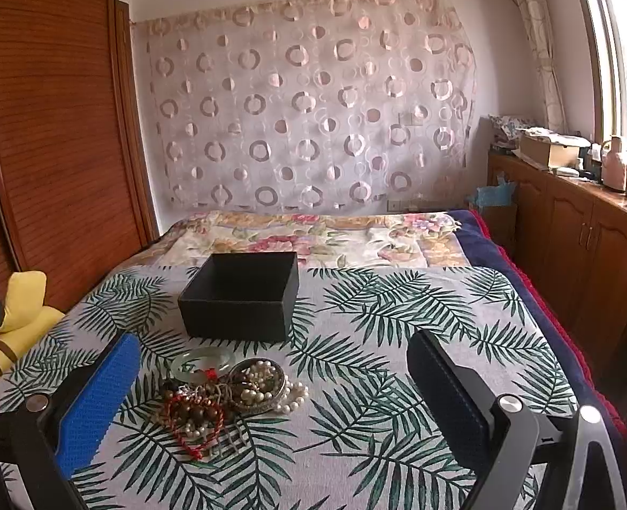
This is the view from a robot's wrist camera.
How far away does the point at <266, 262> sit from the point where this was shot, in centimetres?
46.4 centimetres
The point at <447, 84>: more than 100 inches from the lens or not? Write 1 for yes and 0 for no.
0
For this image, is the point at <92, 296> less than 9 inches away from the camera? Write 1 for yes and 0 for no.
0
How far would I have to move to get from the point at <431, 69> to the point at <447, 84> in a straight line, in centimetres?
14.1 centimetres
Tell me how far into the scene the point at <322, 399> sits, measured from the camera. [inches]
11.7 inches
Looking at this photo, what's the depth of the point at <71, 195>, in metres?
0.937 metres
